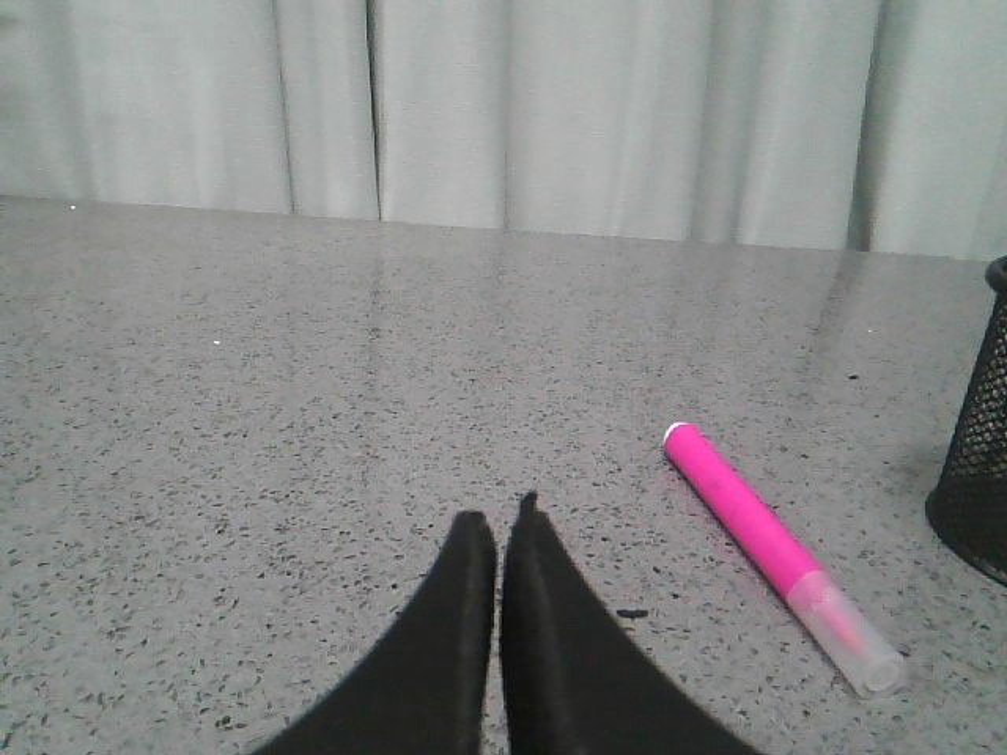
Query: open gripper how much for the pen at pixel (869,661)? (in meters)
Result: 0.016 meters
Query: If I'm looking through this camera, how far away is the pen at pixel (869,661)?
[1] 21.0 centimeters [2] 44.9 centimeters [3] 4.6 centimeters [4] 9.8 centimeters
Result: 1
